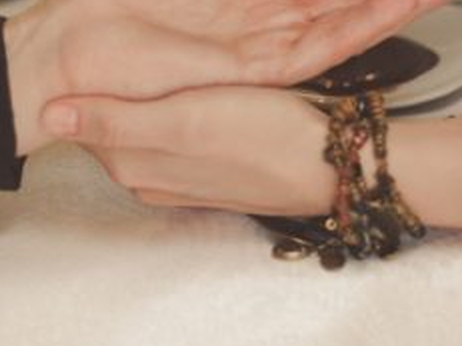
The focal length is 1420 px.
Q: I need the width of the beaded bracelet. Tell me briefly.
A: It measures about 6.3 cm.
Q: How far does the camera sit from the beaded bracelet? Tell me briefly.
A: Estimated at 50.7 cm.
